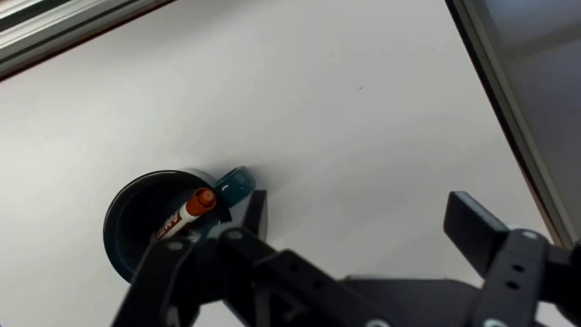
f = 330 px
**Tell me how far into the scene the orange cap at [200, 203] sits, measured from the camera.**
The orange cap at [200, 203] sits about 26 cm away.

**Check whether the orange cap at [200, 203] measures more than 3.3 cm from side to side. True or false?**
False

